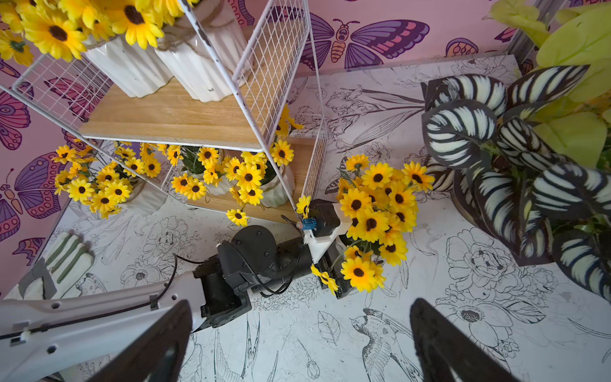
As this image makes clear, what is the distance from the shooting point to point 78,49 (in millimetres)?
189

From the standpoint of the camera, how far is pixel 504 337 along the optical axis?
321 millimetres

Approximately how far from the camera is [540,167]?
0.179 m

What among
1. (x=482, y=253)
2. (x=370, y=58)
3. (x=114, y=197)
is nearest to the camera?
(x=482, y=253)

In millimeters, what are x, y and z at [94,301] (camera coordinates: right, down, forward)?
(-211, 103, 219)

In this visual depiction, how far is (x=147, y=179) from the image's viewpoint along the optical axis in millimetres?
456

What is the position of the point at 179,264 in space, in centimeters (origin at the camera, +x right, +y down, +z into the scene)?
(-26.5, 14.3, 46.4)

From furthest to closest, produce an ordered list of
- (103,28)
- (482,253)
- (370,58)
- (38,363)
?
(370,58)
(482,253)
(38,363)
(103,28)

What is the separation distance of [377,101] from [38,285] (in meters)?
0.883

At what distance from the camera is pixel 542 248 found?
218 mm

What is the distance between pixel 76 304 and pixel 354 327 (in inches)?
13.69

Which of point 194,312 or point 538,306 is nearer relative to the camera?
point 194,312

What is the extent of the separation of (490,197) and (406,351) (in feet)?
0.857

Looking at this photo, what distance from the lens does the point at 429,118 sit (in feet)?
0.659

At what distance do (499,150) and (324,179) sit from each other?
0.996 ft

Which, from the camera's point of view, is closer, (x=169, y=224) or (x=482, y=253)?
(x=482, y=253)

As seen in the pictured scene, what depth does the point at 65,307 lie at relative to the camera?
20.3 cm

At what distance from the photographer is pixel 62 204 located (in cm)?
66.1

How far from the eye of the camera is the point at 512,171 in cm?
19.8

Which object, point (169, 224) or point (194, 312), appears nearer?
point (194, 312)

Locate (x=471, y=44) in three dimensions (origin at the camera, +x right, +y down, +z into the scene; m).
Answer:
(0.392, -0.324, 0.533)

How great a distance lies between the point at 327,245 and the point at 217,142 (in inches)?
7.23

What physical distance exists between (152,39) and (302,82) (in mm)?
486
